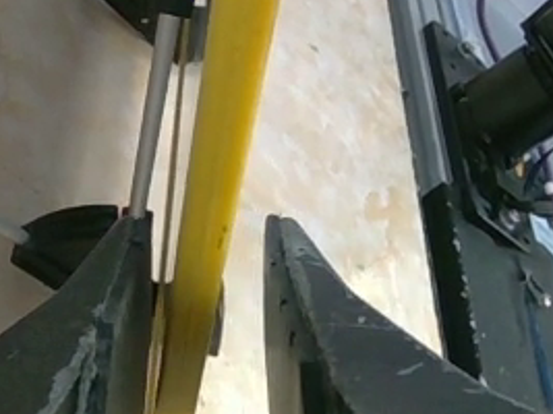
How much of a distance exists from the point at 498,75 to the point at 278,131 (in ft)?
0.704

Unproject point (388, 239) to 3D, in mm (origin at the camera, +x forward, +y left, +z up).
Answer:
(470, -56, -16)

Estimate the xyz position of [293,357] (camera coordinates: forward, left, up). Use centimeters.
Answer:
(11.8, -0.2, -1.9)

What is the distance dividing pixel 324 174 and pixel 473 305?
111mm

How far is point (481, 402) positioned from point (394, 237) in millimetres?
388

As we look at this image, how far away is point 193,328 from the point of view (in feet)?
0.386

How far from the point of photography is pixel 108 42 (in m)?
0.369

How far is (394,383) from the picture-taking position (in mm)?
92

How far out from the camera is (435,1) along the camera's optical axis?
0.733m

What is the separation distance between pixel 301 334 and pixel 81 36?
0.270m

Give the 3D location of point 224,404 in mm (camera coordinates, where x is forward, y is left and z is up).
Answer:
(316, 19, -68)

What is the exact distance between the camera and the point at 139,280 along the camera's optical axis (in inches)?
5.22

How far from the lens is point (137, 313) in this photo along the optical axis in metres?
0.127

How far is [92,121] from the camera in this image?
33.6cm

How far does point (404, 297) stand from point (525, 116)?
18.9cm

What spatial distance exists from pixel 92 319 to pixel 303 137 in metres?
0.355

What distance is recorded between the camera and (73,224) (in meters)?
0.265

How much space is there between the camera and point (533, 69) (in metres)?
0.575
